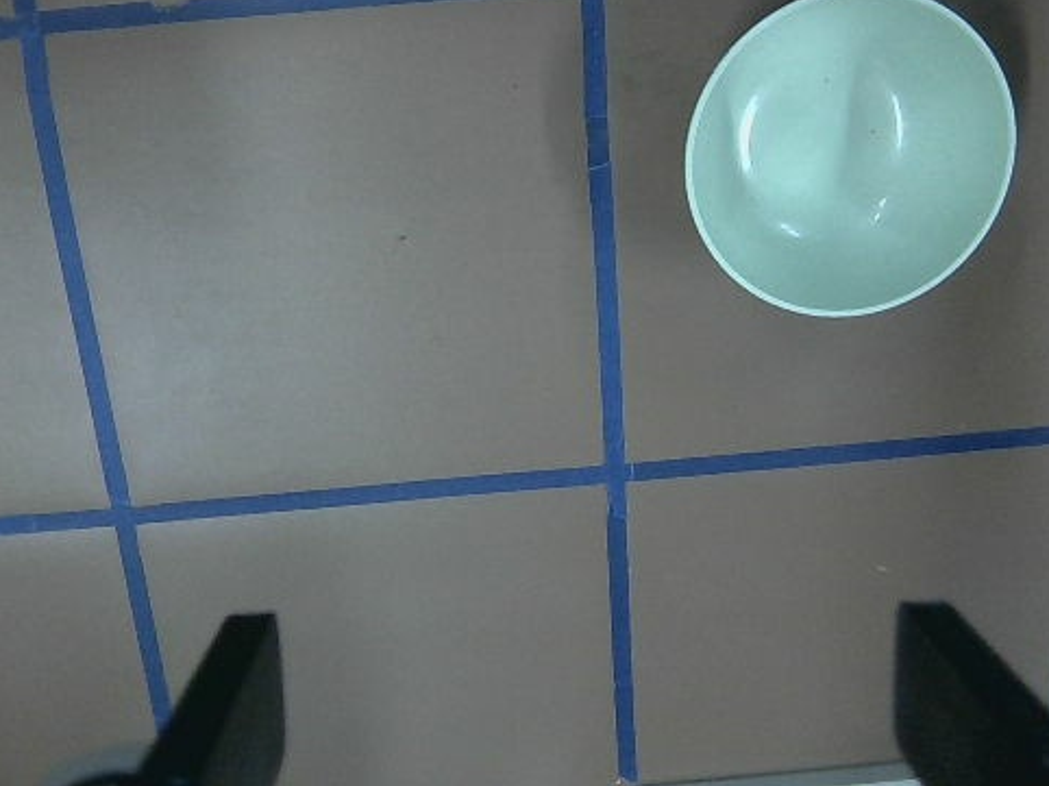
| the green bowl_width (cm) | 13.5 |
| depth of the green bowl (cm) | 45.7 |
